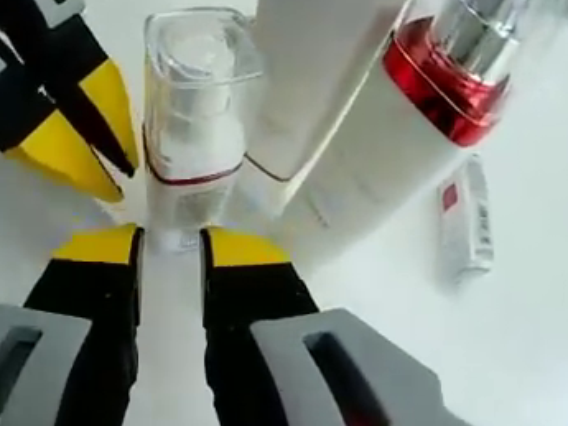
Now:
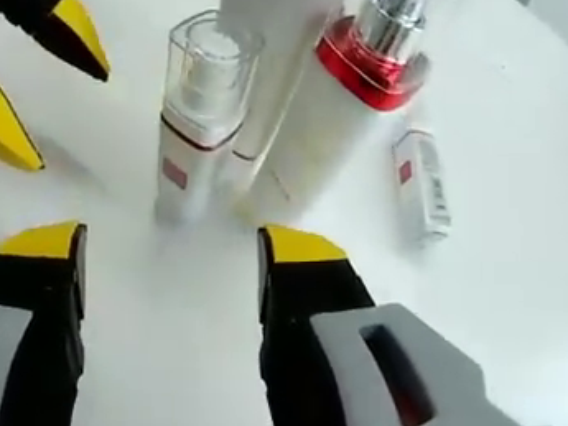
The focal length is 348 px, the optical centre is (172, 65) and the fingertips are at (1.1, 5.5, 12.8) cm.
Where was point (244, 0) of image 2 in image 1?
out of view
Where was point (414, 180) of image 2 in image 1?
[459, 207]
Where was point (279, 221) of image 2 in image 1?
[312, 252]
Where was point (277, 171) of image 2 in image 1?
[314, 197]
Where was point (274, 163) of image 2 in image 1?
[312, 187]
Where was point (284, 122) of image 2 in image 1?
[332, 140]
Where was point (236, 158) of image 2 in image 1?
[265, 178]
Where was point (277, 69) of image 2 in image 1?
[330, 78]
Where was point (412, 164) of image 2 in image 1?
[458, 189]
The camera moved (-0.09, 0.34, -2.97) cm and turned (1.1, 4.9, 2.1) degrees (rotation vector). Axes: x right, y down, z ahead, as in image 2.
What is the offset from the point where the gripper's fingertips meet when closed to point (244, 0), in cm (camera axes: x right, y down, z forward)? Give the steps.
In image 1: out of view, so can't triangulate
Depth ≈ 13.9 cm
Right of the camera ≈ 3.0 cm
Down from the camera ≈ -2.7 cm
Offset = (right, down, depth) - fingertips = (3.0, -2.7, 13.9) - (1.1, 5.5, 12.8) = (1.9, -8.2, 1.1) cm
Would the fingertips close on that exact spot? no
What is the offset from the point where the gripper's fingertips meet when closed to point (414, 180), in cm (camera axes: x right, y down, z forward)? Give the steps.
In image 1: (459, 207)
Lens distortion: too large to triangulate
Depth ≈ 18.4 cm
Right of the camera ≈ 16.3 cm
Down from the camera ≈ 7.8 cm
Offset = (right, down, depth) - fingertips = (16.3, 7.8, 18.4) - (1.1, 5.5, 12.8) = (15.2, 2.3, 5.6) cm
Would the fingertips close on that exact spot? no
